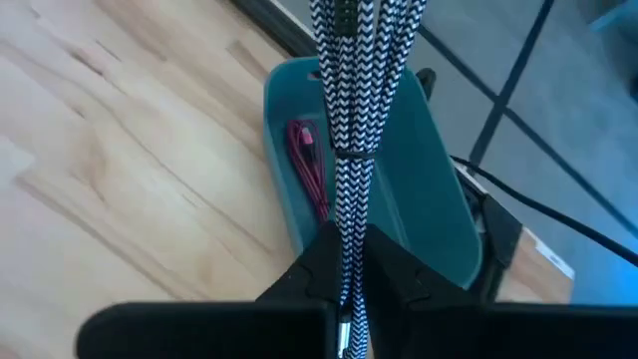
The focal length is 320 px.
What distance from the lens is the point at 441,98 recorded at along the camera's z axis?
170.6 centimetres

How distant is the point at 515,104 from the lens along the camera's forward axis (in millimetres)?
1925

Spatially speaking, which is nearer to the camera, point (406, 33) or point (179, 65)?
point (406, 33)

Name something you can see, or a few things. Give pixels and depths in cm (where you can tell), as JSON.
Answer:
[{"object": "teal bin", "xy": [419, 189], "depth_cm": 31.0}, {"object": "bundled black-and-white braided USB cable", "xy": [355, 110]}, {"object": "red cable", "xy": [306, 164]}]

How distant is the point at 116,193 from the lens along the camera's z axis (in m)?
0.251

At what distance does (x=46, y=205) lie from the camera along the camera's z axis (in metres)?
0.232

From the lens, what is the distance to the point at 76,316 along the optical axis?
0.221 m

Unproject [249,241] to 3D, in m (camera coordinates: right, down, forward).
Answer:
(-0.060, 0.052, 0.279)

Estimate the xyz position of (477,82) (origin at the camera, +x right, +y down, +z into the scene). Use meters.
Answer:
(0.899, -0.566, 1.851)

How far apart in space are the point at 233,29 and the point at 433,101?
5.013 ft

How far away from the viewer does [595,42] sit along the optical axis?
2.504 m

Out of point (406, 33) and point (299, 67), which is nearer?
point (406, 33)

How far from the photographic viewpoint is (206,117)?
0.969 ft

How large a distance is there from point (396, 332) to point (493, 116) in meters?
2.037

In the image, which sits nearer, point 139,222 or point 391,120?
point 139,222

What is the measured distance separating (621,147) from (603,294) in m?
1.079

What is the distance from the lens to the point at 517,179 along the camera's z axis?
5.708 feet

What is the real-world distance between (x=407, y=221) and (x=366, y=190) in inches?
9.83
